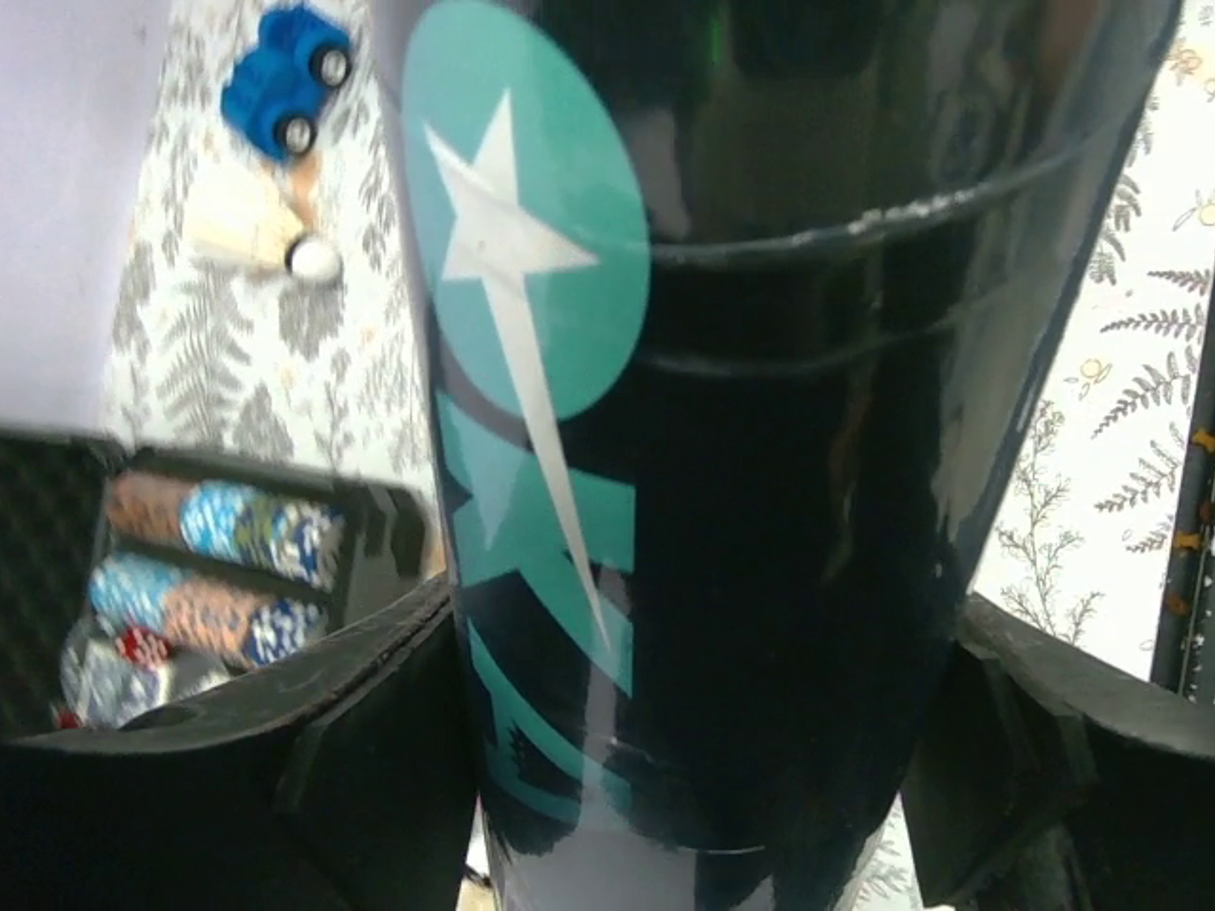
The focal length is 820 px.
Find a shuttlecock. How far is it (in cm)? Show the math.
Pixel: (245, 232)
Endpoints: (256, 268), (275, 185)
Apparent span = √((275 - 256)² + (268 - 185)²) = 85 px
Actual span ≈ 5.2 cm
Distance from the camera = focal length · actual span / apparent span = 820 · 5.2 / 85 = 50.2 cm
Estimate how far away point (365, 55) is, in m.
0.51
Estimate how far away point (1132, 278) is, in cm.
32.6
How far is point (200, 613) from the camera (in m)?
0.43
